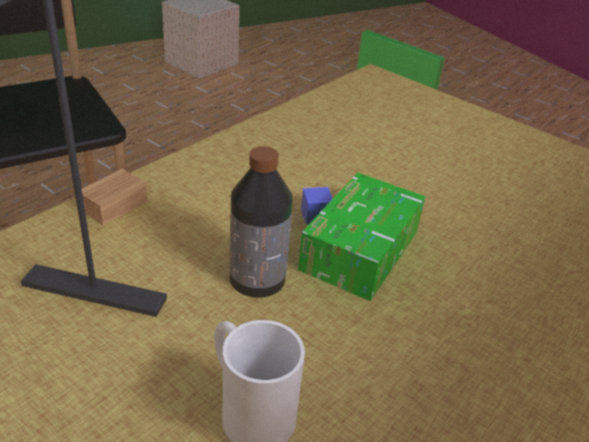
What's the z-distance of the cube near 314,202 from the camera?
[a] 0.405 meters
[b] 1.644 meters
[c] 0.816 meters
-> c
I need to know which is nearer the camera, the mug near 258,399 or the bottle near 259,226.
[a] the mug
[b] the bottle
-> a
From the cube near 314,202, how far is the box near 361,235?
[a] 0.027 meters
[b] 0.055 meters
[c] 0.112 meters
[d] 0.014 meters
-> c
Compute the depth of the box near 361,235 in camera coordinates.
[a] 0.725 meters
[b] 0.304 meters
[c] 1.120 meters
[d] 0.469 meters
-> a
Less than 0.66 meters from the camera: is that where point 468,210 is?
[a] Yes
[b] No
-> b
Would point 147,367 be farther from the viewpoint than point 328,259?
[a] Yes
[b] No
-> b
